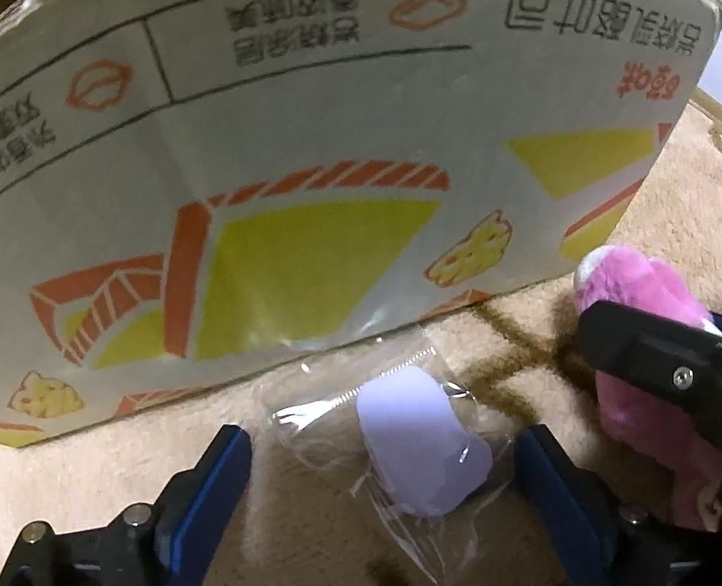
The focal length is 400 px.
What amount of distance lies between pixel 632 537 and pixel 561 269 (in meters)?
0.094

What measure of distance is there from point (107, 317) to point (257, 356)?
4.5 cm

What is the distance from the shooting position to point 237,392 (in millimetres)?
117

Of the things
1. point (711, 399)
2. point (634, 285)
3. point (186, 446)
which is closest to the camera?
point (711, 399)

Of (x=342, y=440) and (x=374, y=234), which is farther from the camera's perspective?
(x=342, y=440)

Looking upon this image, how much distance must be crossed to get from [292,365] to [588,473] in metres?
0.089

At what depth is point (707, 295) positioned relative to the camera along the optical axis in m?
0.127

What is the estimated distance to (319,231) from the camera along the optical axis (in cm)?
7.5

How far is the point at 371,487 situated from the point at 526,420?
50 millimetres

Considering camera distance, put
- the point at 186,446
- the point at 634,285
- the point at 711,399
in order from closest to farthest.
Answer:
1. the point at 711,399
2. the point at 634,285
3. the point at 186,446

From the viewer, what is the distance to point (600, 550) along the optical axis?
0.054m

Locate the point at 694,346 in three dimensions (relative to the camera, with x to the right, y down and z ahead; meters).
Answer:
(0.074, 0.010, 0.066)

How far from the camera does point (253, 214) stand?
0.066m

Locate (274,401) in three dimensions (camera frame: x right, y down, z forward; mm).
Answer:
(-26, 32, 116)

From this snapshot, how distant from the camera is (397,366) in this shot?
0.119m

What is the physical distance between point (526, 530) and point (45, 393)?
141 millimetres

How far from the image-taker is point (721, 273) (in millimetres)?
133

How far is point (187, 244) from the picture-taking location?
66mm

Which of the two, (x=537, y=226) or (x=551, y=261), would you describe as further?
(x=551, y=261)

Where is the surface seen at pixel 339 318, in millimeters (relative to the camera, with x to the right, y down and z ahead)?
(-6, 7, 106)

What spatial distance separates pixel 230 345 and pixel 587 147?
0.099 meters

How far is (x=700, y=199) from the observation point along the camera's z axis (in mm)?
156

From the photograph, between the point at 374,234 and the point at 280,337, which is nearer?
the point at 374,234
